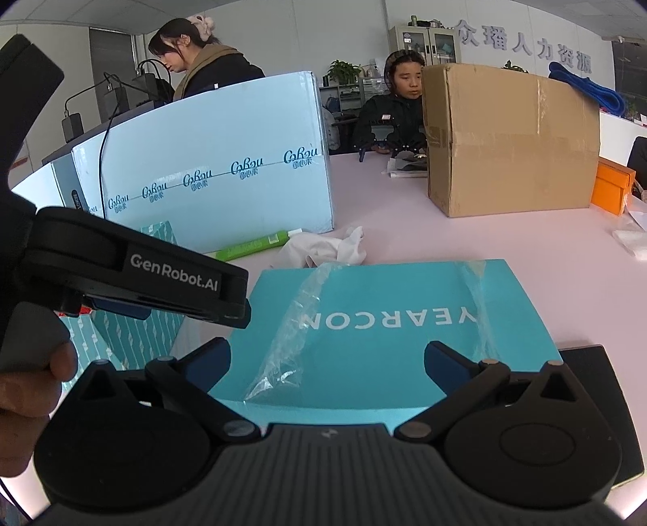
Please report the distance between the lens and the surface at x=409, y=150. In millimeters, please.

877 mm

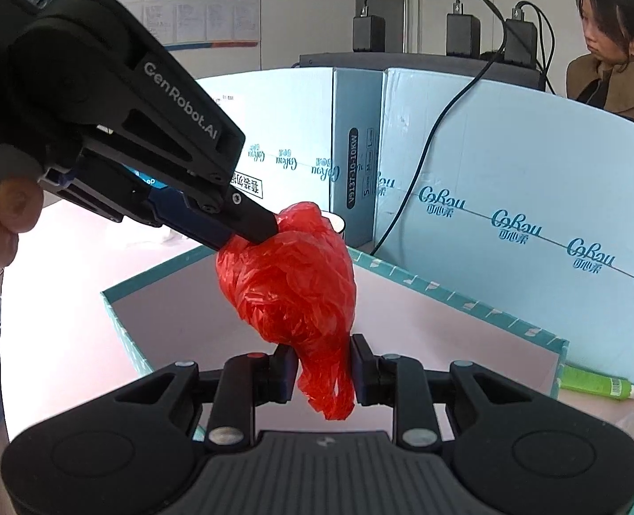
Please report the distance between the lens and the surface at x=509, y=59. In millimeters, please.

294 mm

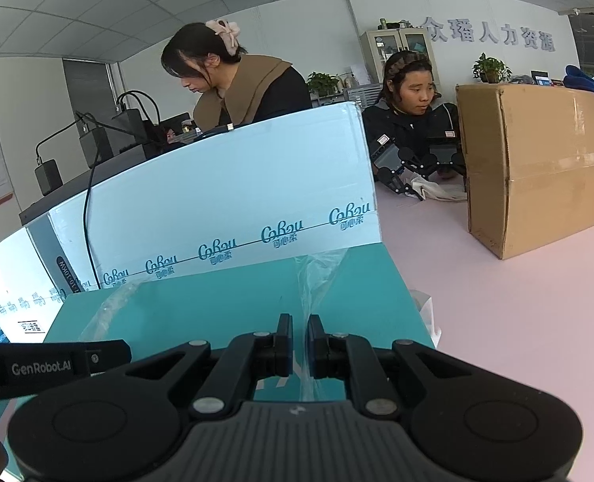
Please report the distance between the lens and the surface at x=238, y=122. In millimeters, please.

754 mm

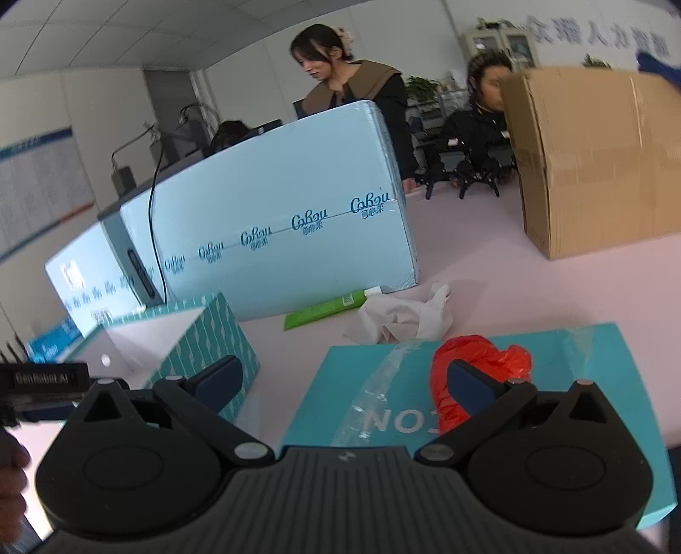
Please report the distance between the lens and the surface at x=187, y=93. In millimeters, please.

3168 mm

